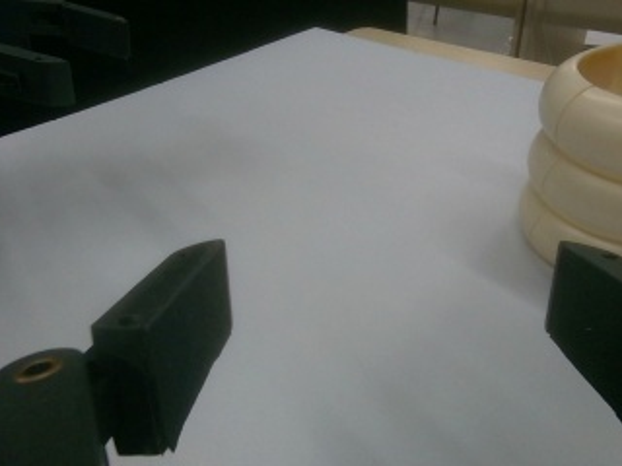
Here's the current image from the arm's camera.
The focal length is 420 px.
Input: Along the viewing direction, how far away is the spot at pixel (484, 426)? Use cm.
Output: Estimated at 17.5 centimetres.
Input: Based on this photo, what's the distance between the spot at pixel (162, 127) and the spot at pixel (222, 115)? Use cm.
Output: I'd say 6.1 centimetres.
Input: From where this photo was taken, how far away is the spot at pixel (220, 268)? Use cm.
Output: The spot at pixel (220, 268) sits about 9.0 centimetres away.
